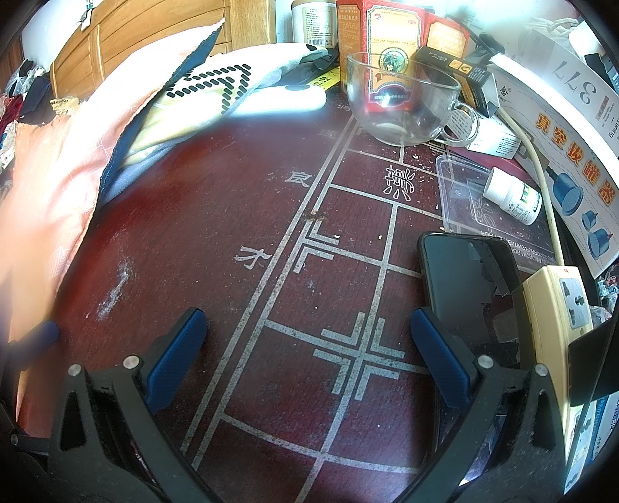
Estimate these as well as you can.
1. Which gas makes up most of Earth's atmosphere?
Nitrogen
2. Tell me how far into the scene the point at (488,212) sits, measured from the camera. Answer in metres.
0.151 metres
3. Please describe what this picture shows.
A gripper with blue pads hovers over a dark red surface printed with a pale board-game grid, with a glass cup, a phone, a small white bottle, boxes and fabric around it.
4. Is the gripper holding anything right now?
No, its jaws are open and nothing is held between them.
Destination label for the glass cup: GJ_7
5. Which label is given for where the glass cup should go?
The glass cup should go to GJ_7.
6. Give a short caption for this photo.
Gripper above a cluttered game-board tabletop
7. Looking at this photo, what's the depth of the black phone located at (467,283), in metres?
0.108 metres
